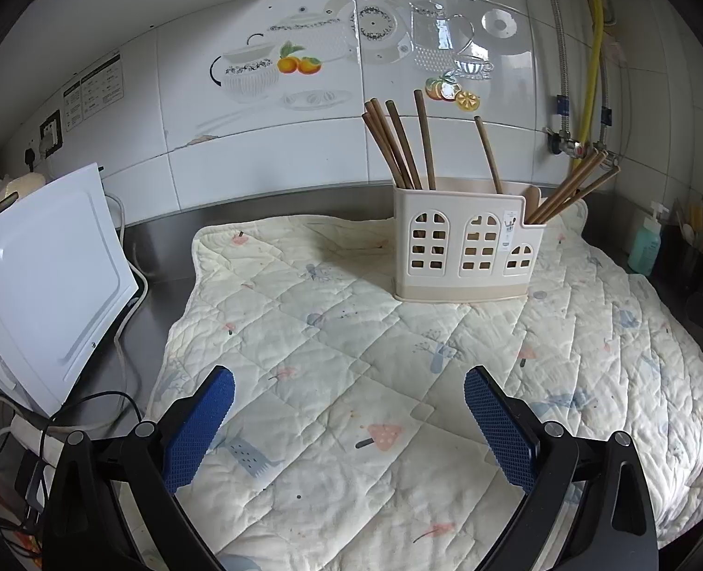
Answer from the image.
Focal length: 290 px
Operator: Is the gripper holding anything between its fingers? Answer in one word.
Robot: No
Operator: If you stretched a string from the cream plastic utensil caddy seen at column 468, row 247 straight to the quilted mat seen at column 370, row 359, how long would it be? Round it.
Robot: Around 0.17 meters.
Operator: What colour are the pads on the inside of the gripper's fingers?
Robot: Dark blue
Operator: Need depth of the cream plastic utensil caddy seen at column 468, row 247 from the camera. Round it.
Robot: Around 0.31 meters.
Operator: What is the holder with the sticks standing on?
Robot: It is standing on a pale quilted cloth with small printed pictures.
